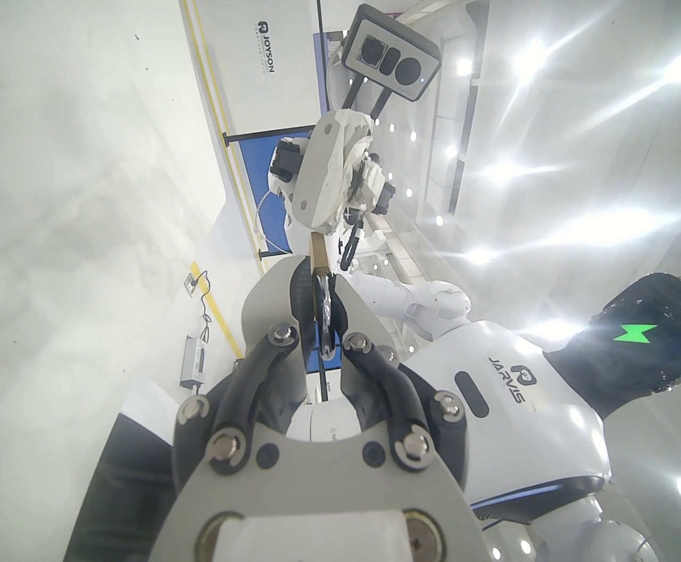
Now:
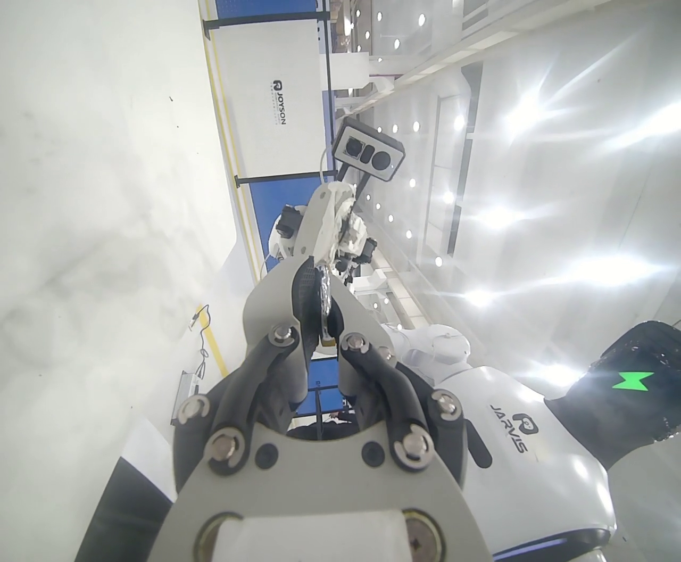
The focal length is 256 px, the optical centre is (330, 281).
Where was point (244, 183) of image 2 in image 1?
[233, 141]
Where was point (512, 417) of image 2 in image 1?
[510, 369]
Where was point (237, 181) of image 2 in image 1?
[226, 139]
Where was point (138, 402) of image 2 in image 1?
[131, 365]
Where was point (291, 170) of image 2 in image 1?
[283, 125]
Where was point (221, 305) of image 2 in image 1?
[219, 270]
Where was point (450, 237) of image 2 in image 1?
[451, 194]
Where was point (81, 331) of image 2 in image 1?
[56, 294]
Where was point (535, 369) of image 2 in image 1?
[532, 325]
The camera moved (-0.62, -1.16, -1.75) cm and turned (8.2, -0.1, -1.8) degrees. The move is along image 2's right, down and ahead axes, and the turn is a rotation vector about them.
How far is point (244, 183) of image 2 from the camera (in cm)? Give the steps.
Same point in image 1: (233, 141)
Lens distortion: small
With the camera's turn undone = (233, 141) rotated by (-8.2, 0.1, 1.8) degrees = (243, 183)
Parallax in x = 243 − 244 = -1 px, too small to triangulate
Depth ≈ 299.8 cm
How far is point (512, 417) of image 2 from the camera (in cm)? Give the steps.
Same point in image 1: (510, 369)
Lens distortion: too large to triangulate
Depth ≈ 37.0 cm
